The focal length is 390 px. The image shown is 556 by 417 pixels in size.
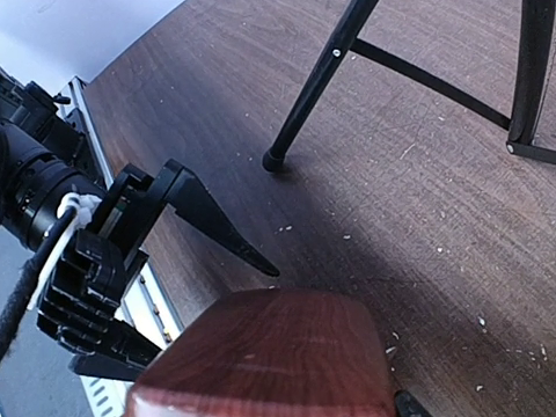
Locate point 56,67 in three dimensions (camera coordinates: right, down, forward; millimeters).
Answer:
(-397, -252, 596)

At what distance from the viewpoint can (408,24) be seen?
1.225 ft

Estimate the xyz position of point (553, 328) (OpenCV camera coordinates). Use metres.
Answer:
(0.185, 0.081, 0.211)

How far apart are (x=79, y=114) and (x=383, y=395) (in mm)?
603

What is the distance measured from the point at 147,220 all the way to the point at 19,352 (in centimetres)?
35.9

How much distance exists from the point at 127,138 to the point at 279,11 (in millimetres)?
257

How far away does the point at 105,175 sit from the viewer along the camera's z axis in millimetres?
454

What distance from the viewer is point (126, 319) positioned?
13.73 inches

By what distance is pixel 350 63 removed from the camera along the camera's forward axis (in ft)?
1.243

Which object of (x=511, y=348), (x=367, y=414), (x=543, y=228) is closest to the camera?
(x=367, y=414)

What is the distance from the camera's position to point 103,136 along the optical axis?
0.498 metres

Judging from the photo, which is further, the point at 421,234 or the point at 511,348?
the point at 421,234

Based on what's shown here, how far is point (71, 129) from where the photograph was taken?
46.9cm

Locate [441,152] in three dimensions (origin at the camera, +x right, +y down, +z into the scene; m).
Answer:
(0.134, -0.045, 0.300)

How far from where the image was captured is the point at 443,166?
0.294m

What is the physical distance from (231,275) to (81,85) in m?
0.521

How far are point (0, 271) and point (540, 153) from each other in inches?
25.29

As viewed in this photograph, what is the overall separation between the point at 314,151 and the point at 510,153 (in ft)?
0.554

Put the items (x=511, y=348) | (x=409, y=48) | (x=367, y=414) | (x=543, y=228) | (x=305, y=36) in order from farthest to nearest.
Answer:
1. (x=305, y=36)
2. (x=409, y=48)
3. (x=543, y=228)
4. (x=511, y=348)
5. (x=367, y=414)

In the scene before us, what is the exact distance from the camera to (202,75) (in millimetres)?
466

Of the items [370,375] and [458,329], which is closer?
[370,375]

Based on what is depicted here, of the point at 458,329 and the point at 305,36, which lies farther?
the point at 305,36

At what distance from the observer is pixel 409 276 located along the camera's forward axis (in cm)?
27.0
